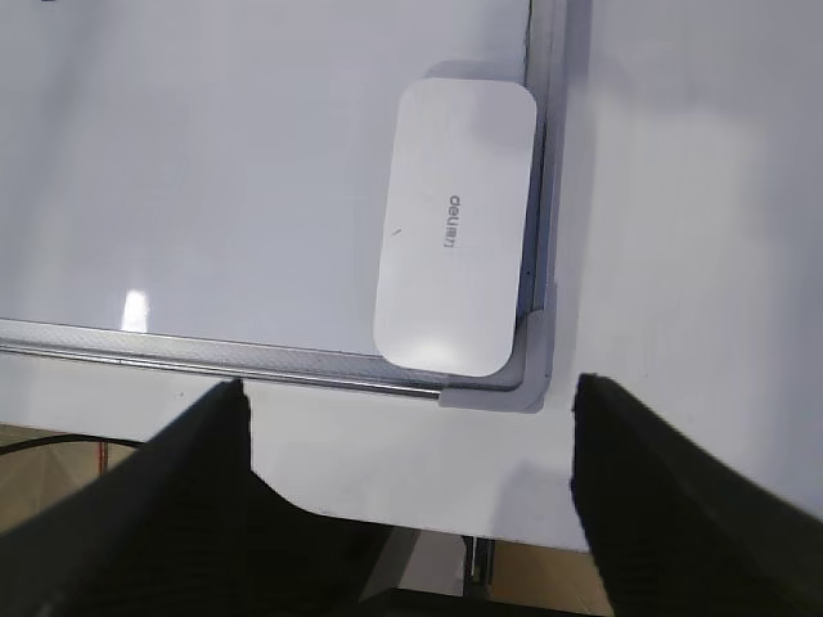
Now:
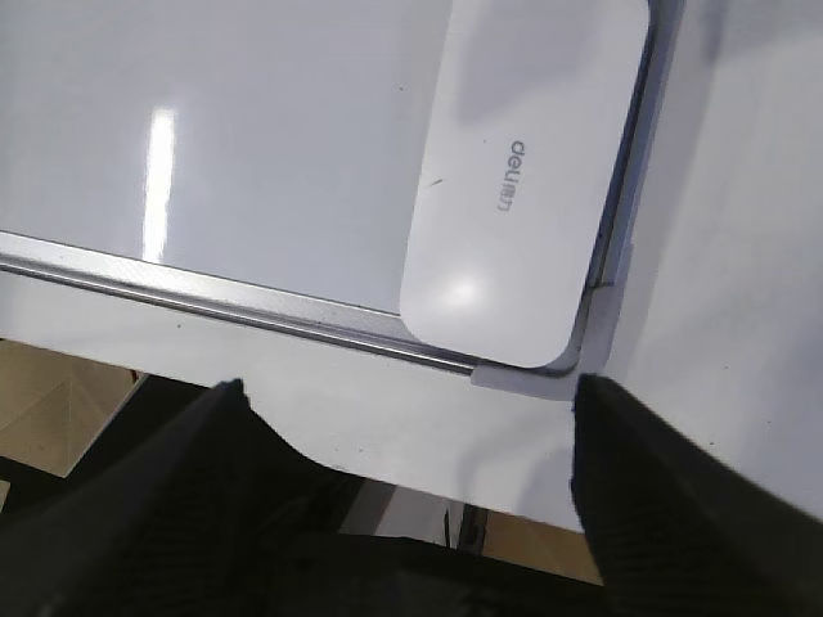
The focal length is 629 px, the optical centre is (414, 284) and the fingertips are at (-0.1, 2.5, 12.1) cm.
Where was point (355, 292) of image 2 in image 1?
[336, 341]
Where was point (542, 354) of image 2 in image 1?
[492, 360]
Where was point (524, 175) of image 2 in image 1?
[461, 219]
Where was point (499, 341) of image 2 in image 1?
[456, 357]
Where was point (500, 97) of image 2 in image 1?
[437, 165]
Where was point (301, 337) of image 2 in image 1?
[286, 382]
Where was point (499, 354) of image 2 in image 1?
[457, 366]
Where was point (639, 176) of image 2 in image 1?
[551, 229]
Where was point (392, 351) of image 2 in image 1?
[368, 385]
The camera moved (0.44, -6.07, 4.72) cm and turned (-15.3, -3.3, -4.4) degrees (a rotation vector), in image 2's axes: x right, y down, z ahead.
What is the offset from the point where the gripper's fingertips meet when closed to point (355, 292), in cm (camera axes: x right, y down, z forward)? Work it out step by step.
Same point in image 1: (336, 341)
Lens distortion: small
Corrected for the turn = (336, 341) rotated by (15.3, 3.3, 4.4) degrees = (374, 167)
Shift in y = 167 - 292 = -125 px
Pixels from centre = 167 - 284 = -117 px
Depth = (focal length * move down - pixels from centre * move ahead) / shift = (629 * (-6.07) - (-117) * 4.72) / (-125) = (-3818.03 - (-552.24)) / (-125) = -3265.79 / (-125) = 26.1 cm
Right of the camera = (x - centre x) * depth / focal length = (355 - 414) * 26.1 / 629 = -2.4 cm
Down from the camera = (y - centre y) * depth / focal length = (292 - 284) * 26.1 / 629 = 0.3 cm
Offset = (right, down, depth) - fingertips = (-2.4, 0.3, 26.1) - (-0.1, 2.5, 12.1) = (-2.3, -2.2, 14.0) cm
Between the fingers? no
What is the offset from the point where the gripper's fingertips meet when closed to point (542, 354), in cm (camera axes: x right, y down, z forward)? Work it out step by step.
Same point in image 1: (492, 360)
Lens distortion: small
Corrected for the turn = (492, 360) rotated by (15.3, 3.3, 4.4) degrees = (530, 198)
Shift in y = 198 - 354 = -156 px
Pixels from centre = 198 - 284 = -86 px
Depth = (focal length * move down - pixels from centre * move ahead) / shift = (629 * (-6.07) - (-86) * 4.72) / (-156) = (-3818.03 - (-405.92)) / (-156) = -3412.11 / (-156) = 21.9 cm
Right of the camera = (x - centre x) * depth / focal length = (542 - 414) * 21.9 / 629 = 4.5 cm
Down from the camera = (y - centre y) * depth / focal length = (354 - 284) * 21.9 / 629 = 2.4 cm
Offset = (right, down, depth) - fingertips = (4.5, 2.4, 21.9) - (-0.1, 2.5, 12.1) = (4.6, -0.1, 9.8) cm
Between the fingers? no
